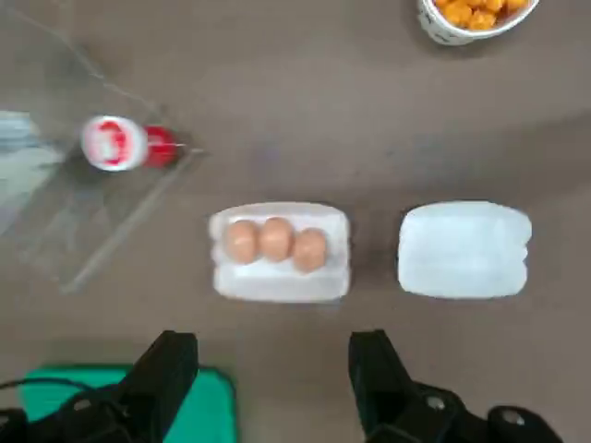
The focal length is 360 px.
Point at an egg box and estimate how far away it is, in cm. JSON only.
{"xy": [263, 281], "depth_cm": 48.1}
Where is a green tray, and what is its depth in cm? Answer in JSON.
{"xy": [206, 417], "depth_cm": 53.5}
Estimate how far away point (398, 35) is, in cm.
41.6
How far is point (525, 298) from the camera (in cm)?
45.9
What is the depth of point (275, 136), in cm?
45.5
